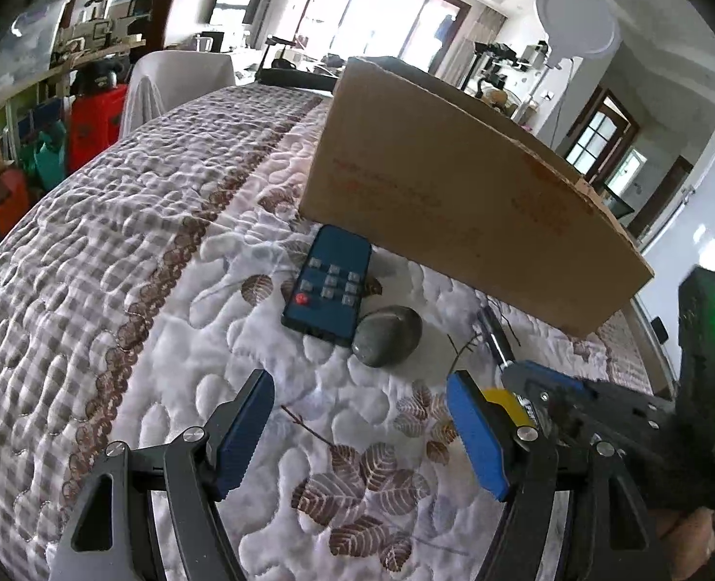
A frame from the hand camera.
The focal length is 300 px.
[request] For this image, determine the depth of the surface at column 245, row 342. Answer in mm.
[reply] 142 millimeters
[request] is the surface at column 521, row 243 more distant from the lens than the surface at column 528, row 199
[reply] yes
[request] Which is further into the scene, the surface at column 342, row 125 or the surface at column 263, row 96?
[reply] the surface at column 263, row 96
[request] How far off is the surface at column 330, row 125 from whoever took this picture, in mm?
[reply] 163 millimeters
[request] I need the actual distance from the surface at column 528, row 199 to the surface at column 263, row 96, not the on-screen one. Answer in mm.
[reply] 445 millimeters
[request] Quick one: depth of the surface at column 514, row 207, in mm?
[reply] 177 millimeters
